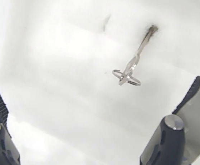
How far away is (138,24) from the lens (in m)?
0.14

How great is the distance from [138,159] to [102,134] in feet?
0.17

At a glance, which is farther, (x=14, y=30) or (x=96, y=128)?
(x=96, y=128)

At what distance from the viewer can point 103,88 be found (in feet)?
0.54

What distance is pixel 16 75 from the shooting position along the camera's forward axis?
191 millimetres

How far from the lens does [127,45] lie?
0.473 feet

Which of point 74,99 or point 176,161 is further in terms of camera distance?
point 74,99

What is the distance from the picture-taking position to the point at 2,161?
6.9 centimetres

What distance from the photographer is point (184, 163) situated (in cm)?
8.2

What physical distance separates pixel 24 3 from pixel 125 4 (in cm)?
9.7

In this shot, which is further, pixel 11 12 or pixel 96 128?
pixel 96 128

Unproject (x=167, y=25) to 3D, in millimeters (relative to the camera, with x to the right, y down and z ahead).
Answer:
(51, -44, 131)

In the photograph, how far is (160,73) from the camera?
0.15 meters

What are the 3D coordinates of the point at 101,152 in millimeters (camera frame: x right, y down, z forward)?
(0, 84, 208)

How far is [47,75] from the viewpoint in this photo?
0.569 feet

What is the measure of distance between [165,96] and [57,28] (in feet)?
0.38

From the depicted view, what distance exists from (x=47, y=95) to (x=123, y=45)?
0.10 m
